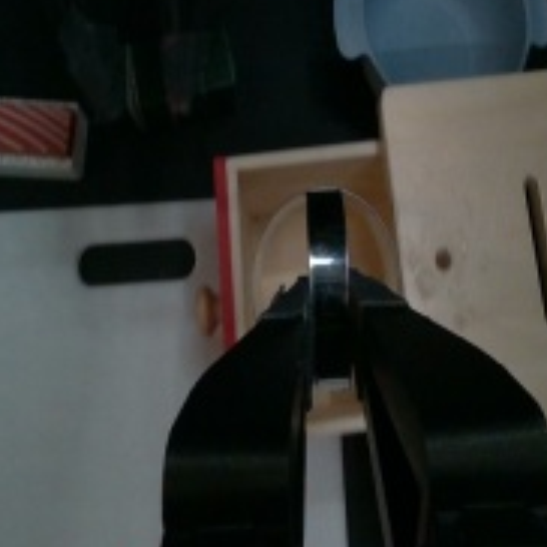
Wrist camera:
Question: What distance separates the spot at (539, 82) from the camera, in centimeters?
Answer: Roughly 27 cm.

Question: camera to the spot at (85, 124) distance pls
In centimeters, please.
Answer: Looks like 37 cm.

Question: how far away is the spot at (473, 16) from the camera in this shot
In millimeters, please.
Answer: I'd say 368 mm.

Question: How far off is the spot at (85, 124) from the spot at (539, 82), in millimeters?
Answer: ~322 mm

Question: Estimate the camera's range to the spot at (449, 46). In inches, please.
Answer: Roughly 15 in from the viewpoint.

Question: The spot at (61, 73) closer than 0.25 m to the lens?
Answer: Nope

